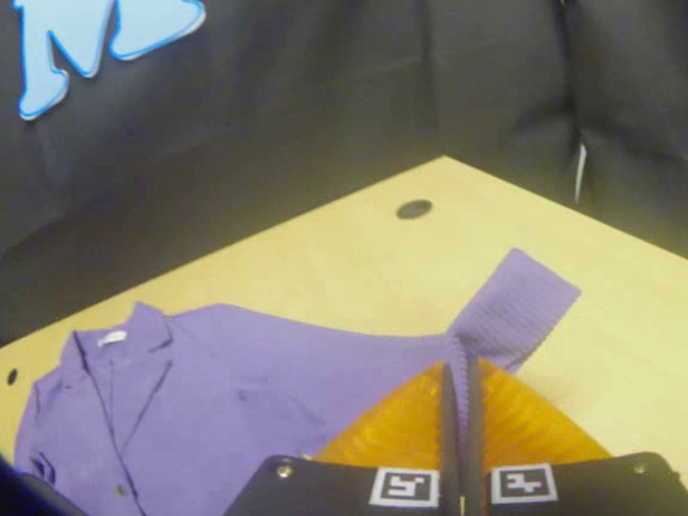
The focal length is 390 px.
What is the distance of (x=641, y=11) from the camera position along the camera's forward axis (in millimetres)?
295

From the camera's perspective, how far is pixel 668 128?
378mm

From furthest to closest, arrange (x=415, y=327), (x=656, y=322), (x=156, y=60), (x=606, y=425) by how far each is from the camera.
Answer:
(x=156, y=60)
(x=415, y=327)
(x=656, y=322)
(x=606, y=425)

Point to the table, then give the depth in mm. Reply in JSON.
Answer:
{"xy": [675, 338], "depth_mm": 194}

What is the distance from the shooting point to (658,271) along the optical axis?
0.812 feet

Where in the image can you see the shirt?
(220,384)

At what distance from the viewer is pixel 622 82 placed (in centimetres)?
39.9

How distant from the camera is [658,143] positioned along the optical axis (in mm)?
407

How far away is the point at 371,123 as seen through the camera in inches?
22.67

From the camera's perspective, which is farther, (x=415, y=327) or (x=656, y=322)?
(x=415, y=327)

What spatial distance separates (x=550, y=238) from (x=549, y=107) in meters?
0.36

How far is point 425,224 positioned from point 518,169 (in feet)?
0.97

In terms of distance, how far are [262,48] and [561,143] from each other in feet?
1.75

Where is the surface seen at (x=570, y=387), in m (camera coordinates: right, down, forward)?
(0.140, 0.105, 0.211)

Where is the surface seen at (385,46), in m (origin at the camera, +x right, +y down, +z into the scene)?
(0.044, -0.366, 0.508)

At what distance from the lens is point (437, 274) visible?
0.36 meters

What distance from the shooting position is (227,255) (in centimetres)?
55.9

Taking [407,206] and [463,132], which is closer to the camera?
[407,206]

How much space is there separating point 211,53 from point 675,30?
2.132 feet
